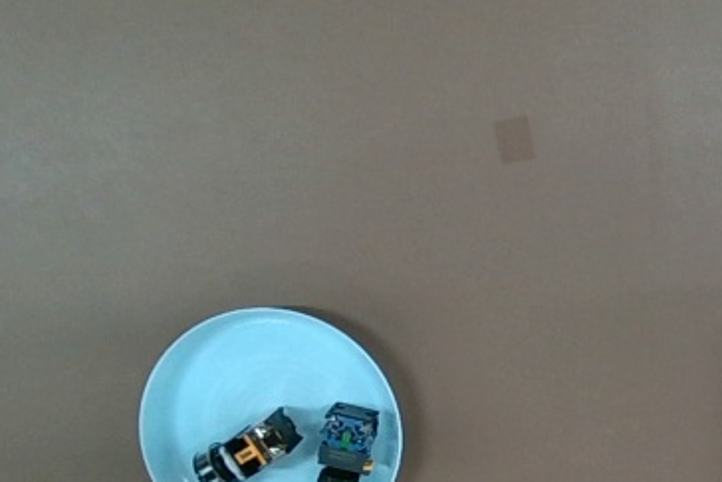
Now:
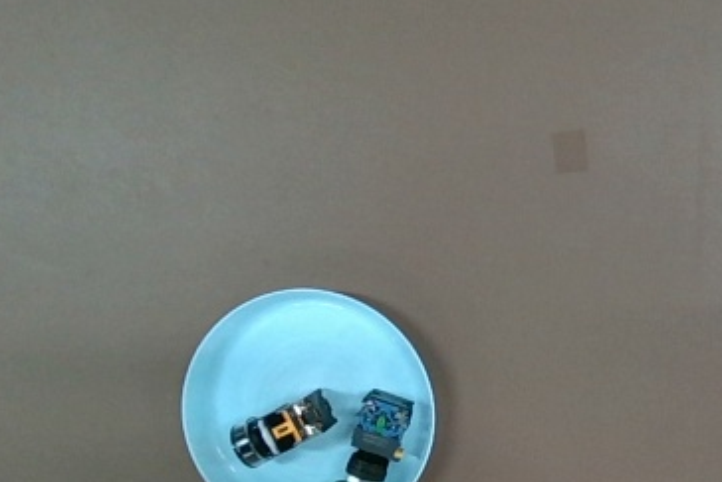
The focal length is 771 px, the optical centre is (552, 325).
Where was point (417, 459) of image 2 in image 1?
[388, 468]
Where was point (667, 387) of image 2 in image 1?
[636, 373]
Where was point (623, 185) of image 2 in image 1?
[573, 170]
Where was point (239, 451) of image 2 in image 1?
[203, 479]
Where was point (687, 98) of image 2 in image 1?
[631, 73]
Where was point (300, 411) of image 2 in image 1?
[262, 434]
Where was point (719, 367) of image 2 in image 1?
[686, 349]
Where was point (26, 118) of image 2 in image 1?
out of view
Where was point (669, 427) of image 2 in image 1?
[641, 413]
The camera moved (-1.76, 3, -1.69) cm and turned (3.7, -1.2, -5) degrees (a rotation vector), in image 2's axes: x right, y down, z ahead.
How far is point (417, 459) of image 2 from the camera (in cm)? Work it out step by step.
Match in image 1: (388, 468)
Lens distortion: small
Corrected for the turn = (388, 468) rotated by (-3.7, 1.2, 5) degrees = (389, 505)
Disparity in y = 505 - 459 = 46 px
Pixels from centre = 505 - 325 = 180 px
Depth = (focal length × move down - pixels from centre × move ahead) / disparity = (771 × 3 - 180 × (-1.69)) / 46 = (2313 - (-304.2)) / 46 = 2617.2 / 46 = 56.9 cm
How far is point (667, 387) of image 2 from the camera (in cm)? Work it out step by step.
Match in image 1: (636, 373)
Lens distortion: small
Corrected for the turn = (636, 373) rotated by (-3.7, 1.2, 5) degrees = (646, 431)
Disparity in y = 431 - 387 = 44 px
Pixels from centre = 431 - 325 = 106 px
Depth = (focal length × move down - pixels from centre × move ahead) / disparity = (771 × 3 - 106 × (-1.69)) / 44 = (2313 - (-179.14)) / 44 = 2492.14 / 44 = 56.6 cm
